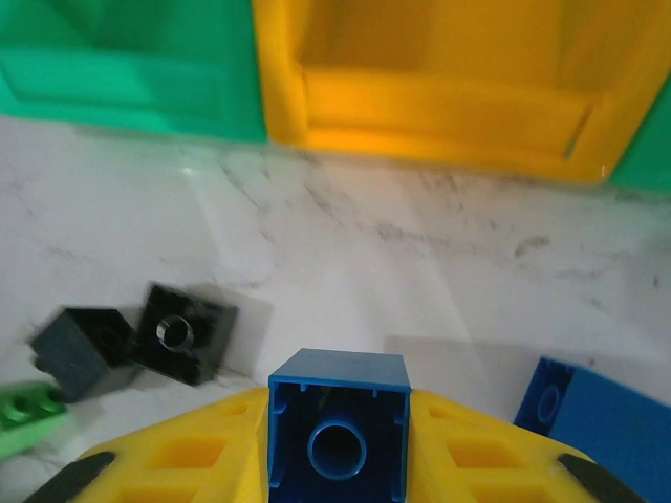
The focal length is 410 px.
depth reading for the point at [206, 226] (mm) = 184
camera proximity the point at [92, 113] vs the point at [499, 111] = point at [499, 111]
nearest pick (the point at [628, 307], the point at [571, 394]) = point at [571, 394]
